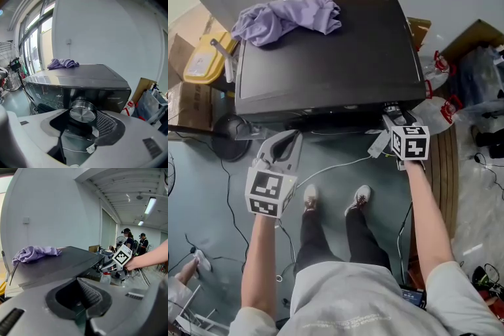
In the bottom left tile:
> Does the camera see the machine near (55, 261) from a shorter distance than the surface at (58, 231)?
Yes
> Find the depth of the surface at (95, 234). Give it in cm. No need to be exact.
163 centimetres
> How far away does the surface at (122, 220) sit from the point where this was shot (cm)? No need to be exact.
370 centimetres
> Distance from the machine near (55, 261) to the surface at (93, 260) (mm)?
230 millimetres
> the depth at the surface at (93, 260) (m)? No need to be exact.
0.34 metres
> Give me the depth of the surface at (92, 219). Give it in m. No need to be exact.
1.39 metres
